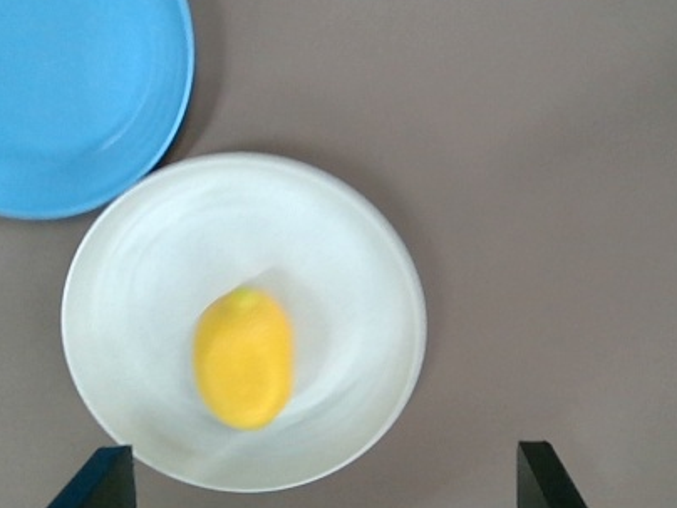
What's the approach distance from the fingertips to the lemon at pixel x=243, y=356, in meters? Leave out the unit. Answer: 0.21
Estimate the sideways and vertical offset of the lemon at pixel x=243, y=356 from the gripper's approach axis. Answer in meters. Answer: left: 0.06, then down: 0.04
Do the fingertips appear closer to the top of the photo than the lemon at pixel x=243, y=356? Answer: no
